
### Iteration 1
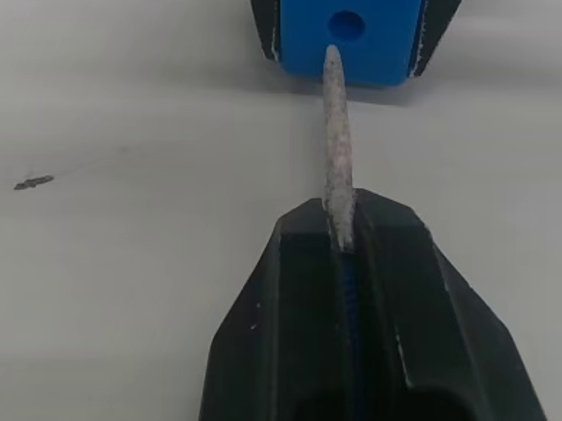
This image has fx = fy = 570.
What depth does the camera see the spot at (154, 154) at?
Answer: 11.7 centimeters

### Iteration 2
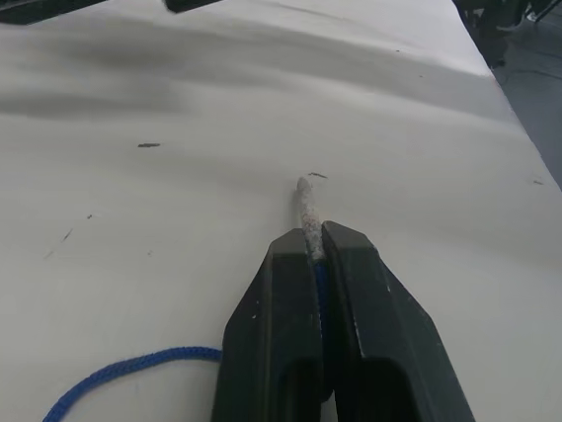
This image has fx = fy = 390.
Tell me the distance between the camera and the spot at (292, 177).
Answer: 13.7 centimeters
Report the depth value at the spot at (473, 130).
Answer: 19.0 centimeters
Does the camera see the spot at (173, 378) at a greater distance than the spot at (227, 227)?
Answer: No

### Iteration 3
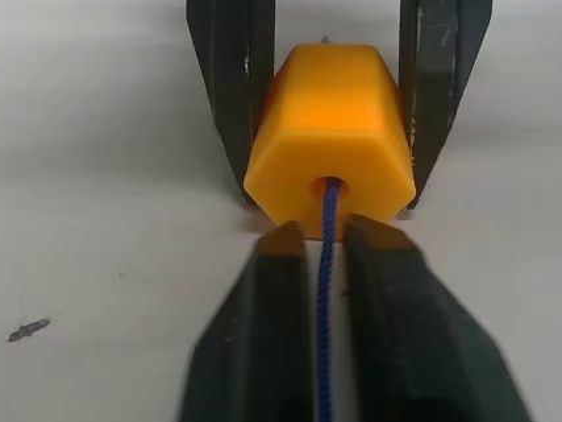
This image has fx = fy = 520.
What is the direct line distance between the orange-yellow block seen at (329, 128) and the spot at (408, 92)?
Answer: 2.4 centimeters

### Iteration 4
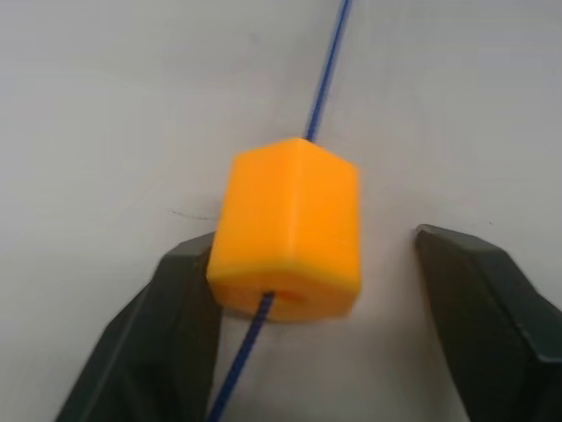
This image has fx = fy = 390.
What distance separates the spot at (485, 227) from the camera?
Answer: 9.7 centimeters
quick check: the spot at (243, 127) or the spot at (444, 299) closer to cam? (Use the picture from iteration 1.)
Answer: The spot at (444, 299)
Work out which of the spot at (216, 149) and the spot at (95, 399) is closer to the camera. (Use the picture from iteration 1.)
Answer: The spot at (95, 399)
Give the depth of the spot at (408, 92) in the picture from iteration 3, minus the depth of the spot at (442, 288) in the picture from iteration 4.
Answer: 2.3 centimeters
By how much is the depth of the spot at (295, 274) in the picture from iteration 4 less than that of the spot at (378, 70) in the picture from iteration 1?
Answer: 5.2 centimeters
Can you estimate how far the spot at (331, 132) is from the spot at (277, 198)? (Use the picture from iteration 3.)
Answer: 1.8 centimeters
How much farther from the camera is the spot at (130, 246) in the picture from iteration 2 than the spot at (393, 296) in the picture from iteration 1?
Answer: 4.1 centimeters
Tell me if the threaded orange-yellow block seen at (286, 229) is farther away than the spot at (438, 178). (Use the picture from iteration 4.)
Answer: No
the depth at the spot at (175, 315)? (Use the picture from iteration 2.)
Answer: 9.5 centimeters
